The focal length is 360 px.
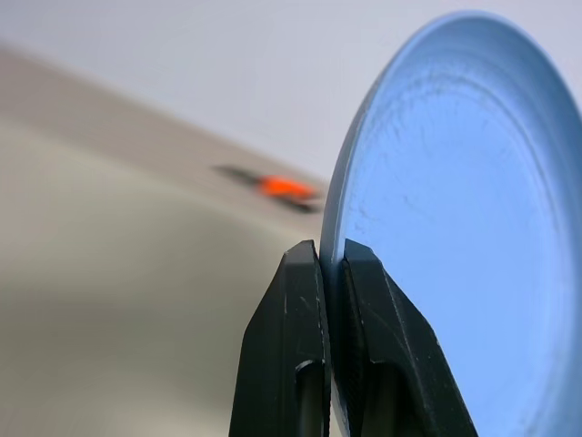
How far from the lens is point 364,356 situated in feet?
0.204

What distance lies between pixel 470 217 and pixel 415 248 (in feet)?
0.134

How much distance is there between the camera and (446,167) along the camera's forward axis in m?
0.147

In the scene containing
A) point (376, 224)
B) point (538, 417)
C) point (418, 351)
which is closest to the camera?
point (418, 351)

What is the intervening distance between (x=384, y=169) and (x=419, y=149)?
2.3 cm

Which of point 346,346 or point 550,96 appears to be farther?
point 550,96

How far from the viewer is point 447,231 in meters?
0.144

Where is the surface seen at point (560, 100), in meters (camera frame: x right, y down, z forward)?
(0.139, -0.062, 0.183)

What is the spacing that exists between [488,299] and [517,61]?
0.111 metres

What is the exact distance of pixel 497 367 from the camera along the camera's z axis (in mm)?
159

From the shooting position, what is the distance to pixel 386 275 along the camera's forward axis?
7.6cm

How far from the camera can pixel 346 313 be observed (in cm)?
7.3

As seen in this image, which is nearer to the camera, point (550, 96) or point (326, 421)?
point (326, 421)

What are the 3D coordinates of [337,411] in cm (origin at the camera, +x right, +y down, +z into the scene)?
(1.0, 4.1, 7.5)

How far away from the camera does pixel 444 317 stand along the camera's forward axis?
0.454 feet

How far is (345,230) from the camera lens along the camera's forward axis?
0.274 feet

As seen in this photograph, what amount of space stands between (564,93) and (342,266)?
18.0 cm

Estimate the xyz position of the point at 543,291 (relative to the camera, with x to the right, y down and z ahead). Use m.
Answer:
(0.134, 0.038, 0.188)

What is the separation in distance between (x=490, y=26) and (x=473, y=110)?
1.32 inches

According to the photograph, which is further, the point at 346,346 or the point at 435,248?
the point at 435,248

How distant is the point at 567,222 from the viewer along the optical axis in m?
0.200

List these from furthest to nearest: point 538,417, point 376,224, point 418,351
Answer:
point 538,417
point 376,224
point 418,351
